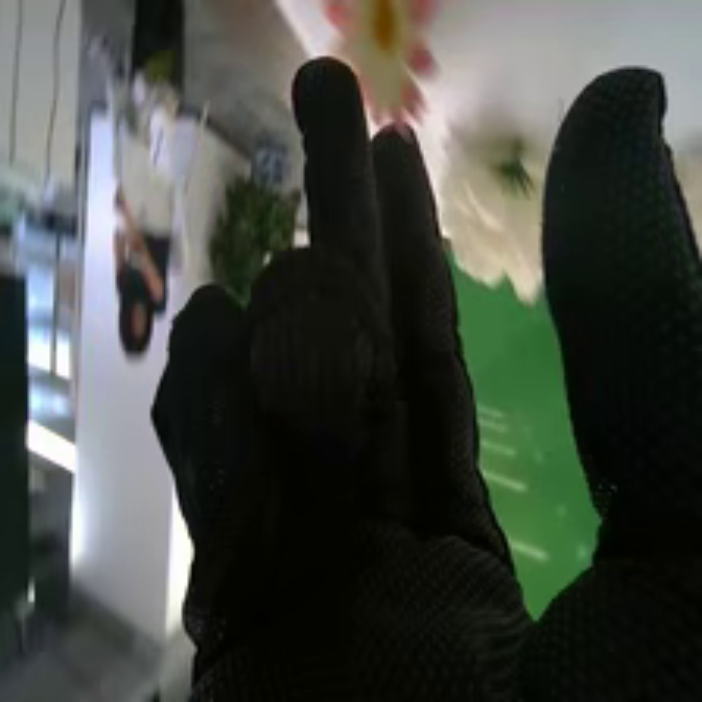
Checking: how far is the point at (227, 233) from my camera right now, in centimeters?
310 centimeters
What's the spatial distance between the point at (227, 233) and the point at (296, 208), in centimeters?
62 centimeters
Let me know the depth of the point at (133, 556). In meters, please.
2.97 meters
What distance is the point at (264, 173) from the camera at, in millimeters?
3140 millimeters
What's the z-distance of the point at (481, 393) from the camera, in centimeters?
125 centimeters
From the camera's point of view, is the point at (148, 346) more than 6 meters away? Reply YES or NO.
NO
